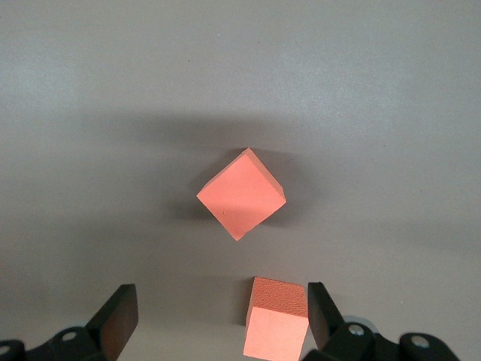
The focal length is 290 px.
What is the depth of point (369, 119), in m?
0.300
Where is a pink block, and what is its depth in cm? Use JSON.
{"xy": [244, 193], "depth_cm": 26.8}
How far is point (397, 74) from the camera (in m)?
0.288
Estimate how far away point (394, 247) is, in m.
0.329
